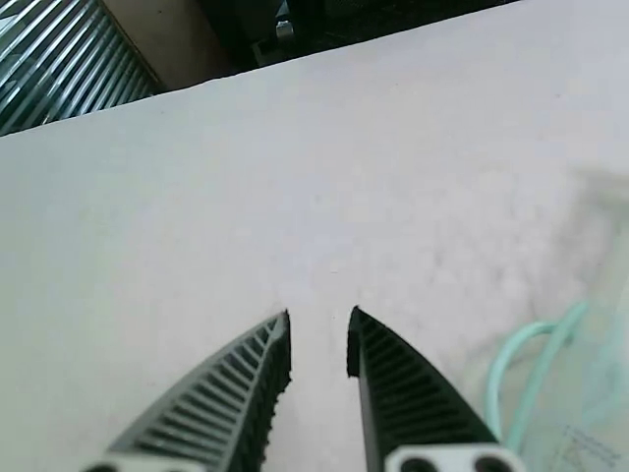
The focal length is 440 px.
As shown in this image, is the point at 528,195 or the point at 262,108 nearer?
the point at 528,195

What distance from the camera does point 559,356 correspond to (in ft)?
0.598

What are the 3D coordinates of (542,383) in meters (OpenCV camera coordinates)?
(0.090, 0.058, 0.177)

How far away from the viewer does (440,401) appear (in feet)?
0.316

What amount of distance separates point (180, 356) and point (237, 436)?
15.3 cm

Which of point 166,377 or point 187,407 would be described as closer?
point 187,407

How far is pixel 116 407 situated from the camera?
0.216 meters

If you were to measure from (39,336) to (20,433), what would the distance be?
0.183ft

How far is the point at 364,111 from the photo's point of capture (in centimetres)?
31.9

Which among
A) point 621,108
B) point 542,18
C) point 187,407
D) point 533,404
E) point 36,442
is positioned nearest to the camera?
point 187,407

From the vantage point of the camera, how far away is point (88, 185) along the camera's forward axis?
0.339 metres

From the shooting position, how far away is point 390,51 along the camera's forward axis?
1.181ft

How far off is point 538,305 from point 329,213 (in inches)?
4.72

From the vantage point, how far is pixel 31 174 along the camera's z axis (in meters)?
0.367

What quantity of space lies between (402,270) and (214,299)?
10.3 cm

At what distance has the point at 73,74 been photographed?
0.740 meters

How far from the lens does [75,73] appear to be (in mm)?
742

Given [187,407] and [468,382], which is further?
[468,382]

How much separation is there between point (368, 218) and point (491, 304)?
8.3 centimetres

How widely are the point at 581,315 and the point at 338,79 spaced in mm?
246

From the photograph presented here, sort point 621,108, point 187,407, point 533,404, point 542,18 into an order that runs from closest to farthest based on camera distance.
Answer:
point 187,407, point 533,404, point 621,108, point 542,18

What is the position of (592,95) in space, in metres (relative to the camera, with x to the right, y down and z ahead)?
(0.171, -0.088, 0.274)

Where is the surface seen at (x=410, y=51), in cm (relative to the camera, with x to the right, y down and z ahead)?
(7.6, -14.8, 35.3)
